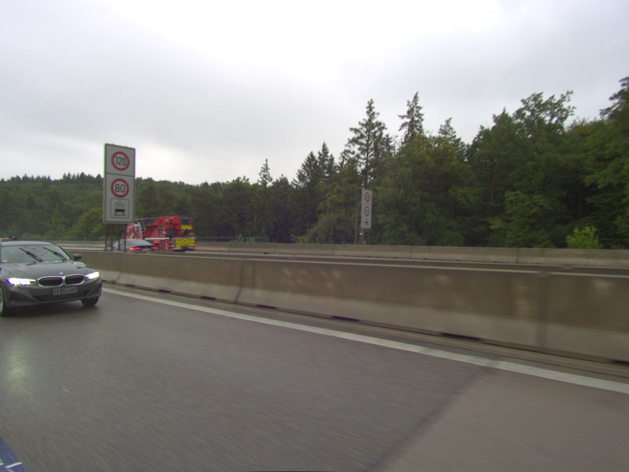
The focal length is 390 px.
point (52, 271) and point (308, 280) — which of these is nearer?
point (308, 280)

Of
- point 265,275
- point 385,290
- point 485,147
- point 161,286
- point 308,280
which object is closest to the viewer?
point 385,290

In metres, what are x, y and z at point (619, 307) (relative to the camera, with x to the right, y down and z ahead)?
(3.62, 0.83, 4.87)

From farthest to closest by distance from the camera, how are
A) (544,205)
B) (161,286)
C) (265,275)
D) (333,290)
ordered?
1. (544,205)
2. (161,286)
3. (265,275)
4. (333,290)

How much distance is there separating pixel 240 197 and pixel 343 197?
18.5 metres

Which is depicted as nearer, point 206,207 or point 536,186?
point 536,186

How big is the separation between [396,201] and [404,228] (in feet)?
11.4

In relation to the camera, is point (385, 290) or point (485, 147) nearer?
point (385, 290)

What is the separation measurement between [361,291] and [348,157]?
54.4m

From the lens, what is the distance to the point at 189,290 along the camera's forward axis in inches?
394

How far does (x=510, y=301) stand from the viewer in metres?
5.57

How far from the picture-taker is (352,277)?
7.16m

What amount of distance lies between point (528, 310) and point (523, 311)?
96mm

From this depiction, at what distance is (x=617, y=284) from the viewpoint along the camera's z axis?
4919 millimetres

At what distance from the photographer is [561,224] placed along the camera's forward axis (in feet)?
192

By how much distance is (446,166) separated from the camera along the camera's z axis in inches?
2222

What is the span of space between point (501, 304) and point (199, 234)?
28464 mm

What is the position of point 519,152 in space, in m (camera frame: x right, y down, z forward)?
(25.21, -10.02, 49.89)

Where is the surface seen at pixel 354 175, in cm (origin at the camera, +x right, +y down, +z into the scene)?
(706, -1050, 7019)

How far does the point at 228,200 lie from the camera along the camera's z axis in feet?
227

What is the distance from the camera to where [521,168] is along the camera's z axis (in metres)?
54.3

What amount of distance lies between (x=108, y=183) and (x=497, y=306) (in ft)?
45.3

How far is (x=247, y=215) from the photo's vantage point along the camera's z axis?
6974 cm
